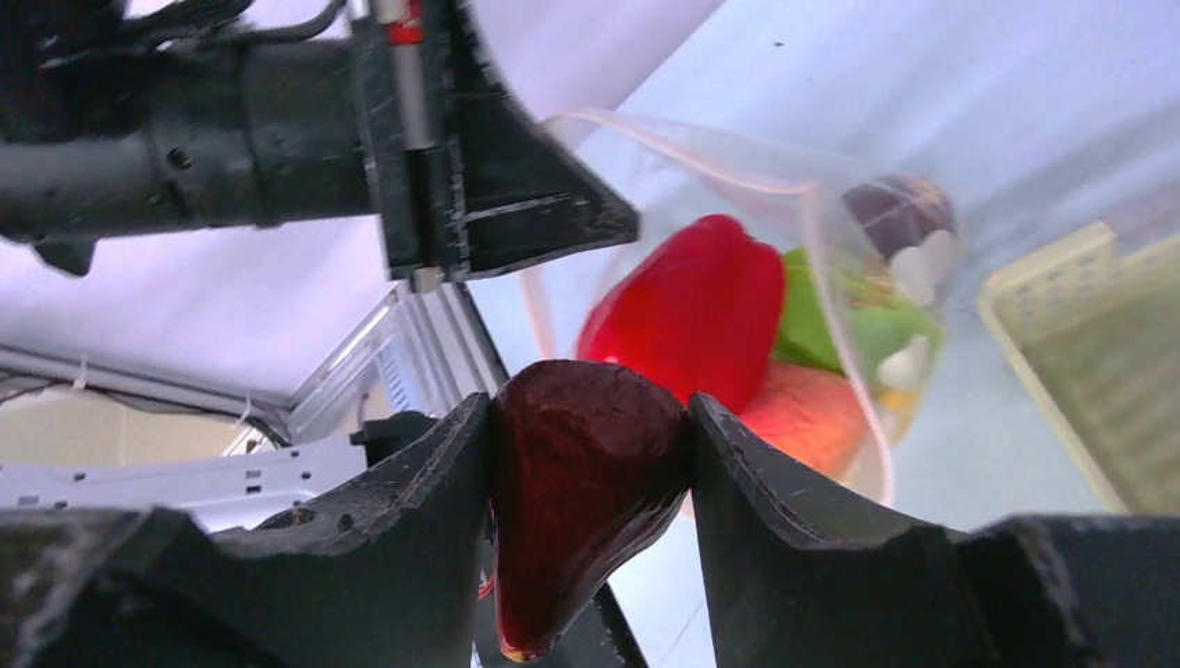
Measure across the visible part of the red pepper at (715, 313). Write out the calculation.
Actual size ≈ 6.5 cm
Opposite edges: (627, 275), (774, 339)
Apparent size = √((774 − 627)² + (339 − 275)²) = 160 px
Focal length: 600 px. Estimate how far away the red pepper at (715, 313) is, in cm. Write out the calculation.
Depth = focal length × actual size ÷ apparent size = 600 × 6.5 ÷ 160 = 24.4 cm
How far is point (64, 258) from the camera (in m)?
0.195
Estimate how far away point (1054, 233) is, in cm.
35.7
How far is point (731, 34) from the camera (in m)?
0.546
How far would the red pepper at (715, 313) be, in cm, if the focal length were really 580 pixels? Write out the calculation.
Depth = focal length × actual size ÷ apparent size = 580 × 6.5 ÷ 160 = 23.6 cm
